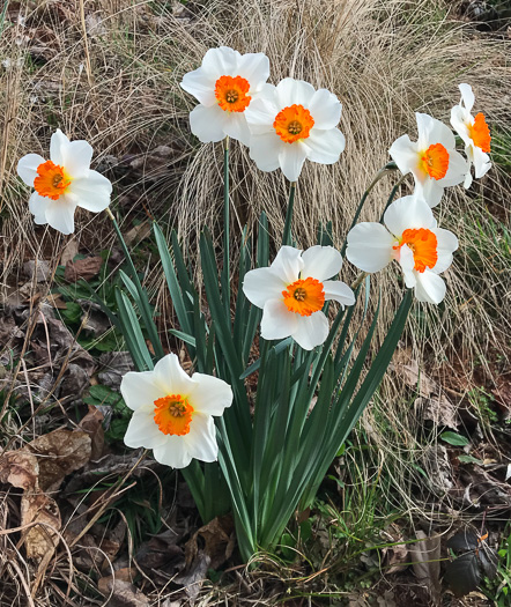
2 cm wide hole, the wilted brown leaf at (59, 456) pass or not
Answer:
no
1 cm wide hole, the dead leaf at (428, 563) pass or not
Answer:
no
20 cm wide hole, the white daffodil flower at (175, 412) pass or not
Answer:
yes
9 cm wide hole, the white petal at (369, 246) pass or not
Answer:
yes
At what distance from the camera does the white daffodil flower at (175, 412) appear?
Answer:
roughly 72.1 cm
